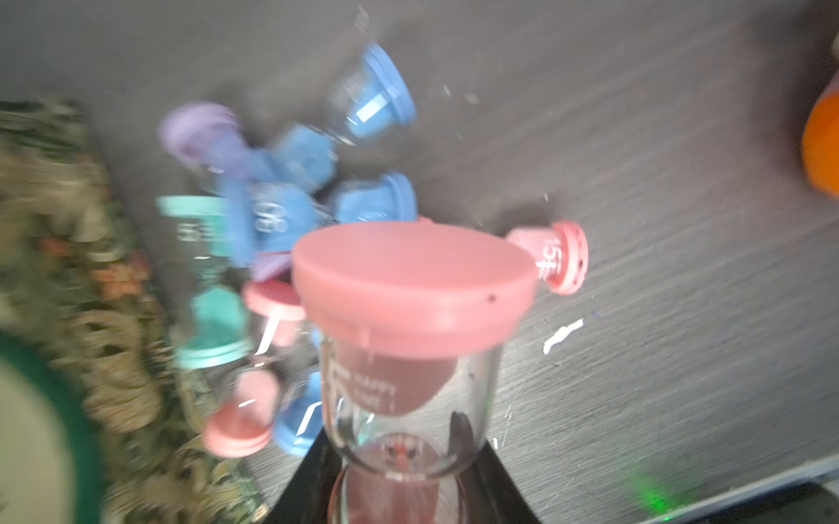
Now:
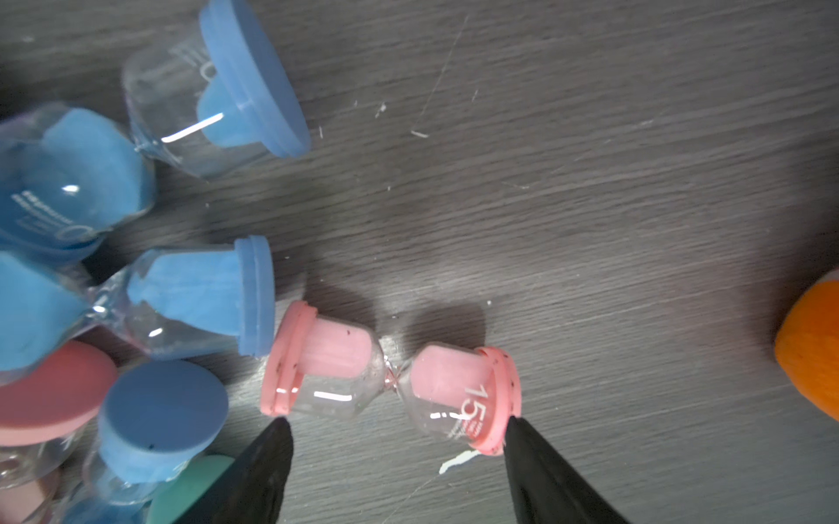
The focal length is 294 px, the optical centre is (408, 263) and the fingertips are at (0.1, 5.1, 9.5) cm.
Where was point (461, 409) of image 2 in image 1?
[544, 255]
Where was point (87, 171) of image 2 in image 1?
[311, 151]
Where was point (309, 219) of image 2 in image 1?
[418, 169]
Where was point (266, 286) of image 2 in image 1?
[408, 206]
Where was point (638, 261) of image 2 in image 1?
[652, 139]
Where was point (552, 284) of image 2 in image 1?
[590, 173]
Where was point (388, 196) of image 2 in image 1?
[461, 142]
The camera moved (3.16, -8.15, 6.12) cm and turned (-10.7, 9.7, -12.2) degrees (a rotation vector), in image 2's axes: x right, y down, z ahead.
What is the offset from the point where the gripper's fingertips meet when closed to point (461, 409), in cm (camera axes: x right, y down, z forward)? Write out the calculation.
Match in image 1: (544, 255)
Lens distortion: small
With the camera's turn undone = (544, 255) rotated by (10.7, -9.7, 12.2) degrees = (493, 224)
Disparity in y = 224 - 409 = -185 px
Pixels from centre = 224 - 263 = -39 px
Depth = (focal length * move down - pixels from centre * move ahead) / disparity = (294 * (-8.15) - (-39) * 6.12) / (-185) = (-2396.1 - (-238.68)) / (-185) = -2157.42 / (-185) = 11.7 cm
Right of the camera: about 2.1 cm
Down from the camera: about 5.5 cm
Offset = (right, down, depth) - fingertips = (2.1, 5.5, 11.7) - (0.1, 5.1, 9.5) = (2.0, 0.4, 2.2) cm
Between the fingers? no
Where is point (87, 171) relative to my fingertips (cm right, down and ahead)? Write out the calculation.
Match in image 1: (311, 151)
Lens distortion: small
With the camera's turn undone = (311, 151) rotated by (10.7, -9.7, 12.2) degrees = (276, 43)
Disparity in x = 276 - 87 = 189 px
Pixels from centre = 276 - 408 = -132 px
Depth = (focal length * move right - pixels from centre * move ahead) / disparity = (294 * 3.16 - (-132) * 6.12) / 189 = (929.04 - (-807.84)) / 189 = 1736.88 / 189 = 9.2 cm
Right of the camera: about -10.1 cm
Down from the camera: about -2.7 cm
Offset = (right, down, depth) - fingertips = (-10.1, -2.7, 9.2) - (0.1, 5.1, 9.5) = (-10.2, -7.8, -0.3) cm
Between the fingers? no
